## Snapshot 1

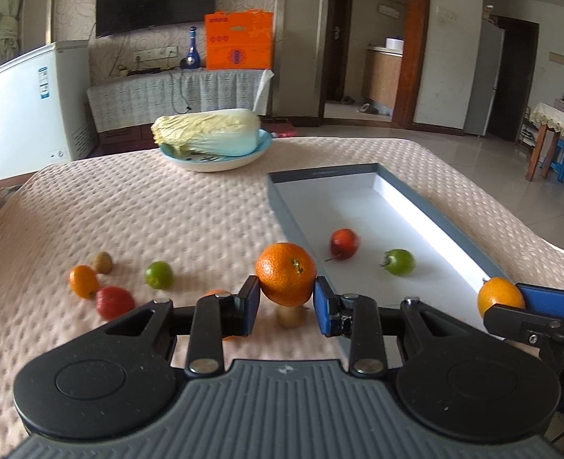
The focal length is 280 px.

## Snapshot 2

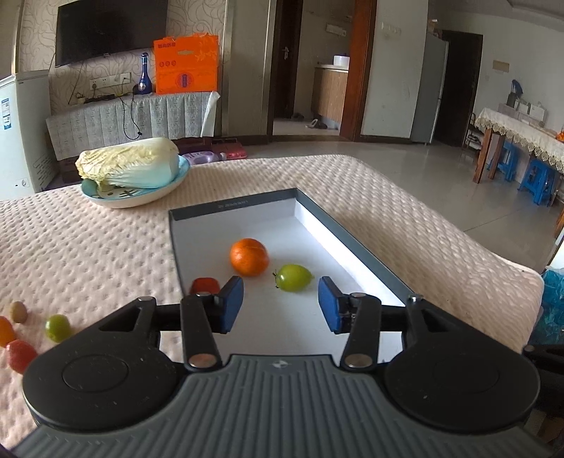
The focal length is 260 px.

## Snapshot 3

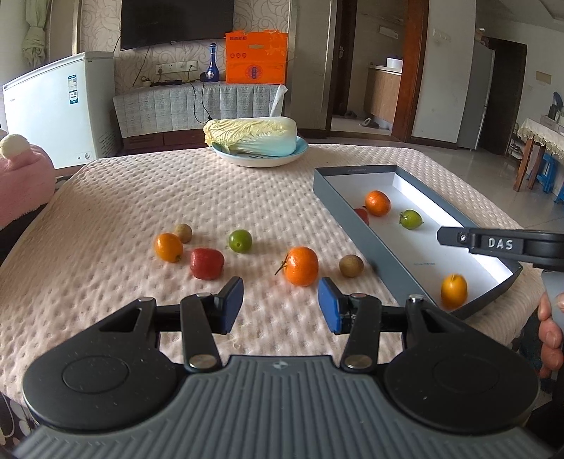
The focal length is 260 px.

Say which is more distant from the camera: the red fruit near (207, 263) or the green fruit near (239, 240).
The green fruit is further away.

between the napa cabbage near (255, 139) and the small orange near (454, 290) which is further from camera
The napa cabbage is further away.

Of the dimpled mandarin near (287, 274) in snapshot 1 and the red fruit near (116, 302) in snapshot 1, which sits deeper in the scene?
The red fruit is further.

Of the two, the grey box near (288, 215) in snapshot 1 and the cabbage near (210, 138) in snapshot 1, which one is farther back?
Probably the cabbage.

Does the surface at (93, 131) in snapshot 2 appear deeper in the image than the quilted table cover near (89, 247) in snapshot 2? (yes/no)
Yes.

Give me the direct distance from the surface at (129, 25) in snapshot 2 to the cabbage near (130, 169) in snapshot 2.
Straight line: 180.1 cm.

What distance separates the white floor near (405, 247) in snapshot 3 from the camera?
That's 31.6 cm.

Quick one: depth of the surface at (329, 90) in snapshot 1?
Looks like 318.5 cm.

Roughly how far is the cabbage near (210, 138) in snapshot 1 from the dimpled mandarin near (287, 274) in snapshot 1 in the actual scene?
It's about 36.0 cm.

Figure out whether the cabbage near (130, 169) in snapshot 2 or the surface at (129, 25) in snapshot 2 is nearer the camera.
It's the cabbage near (130, 169) in snapshot 2.

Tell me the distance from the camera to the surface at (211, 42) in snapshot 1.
Roughly 135.4 cm from the viewpoint.

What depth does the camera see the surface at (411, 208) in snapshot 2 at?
It's about 42.1 cm away.

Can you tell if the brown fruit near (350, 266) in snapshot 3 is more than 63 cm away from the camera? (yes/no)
No.

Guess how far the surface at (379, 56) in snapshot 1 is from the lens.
It's about 273.6 cm away.

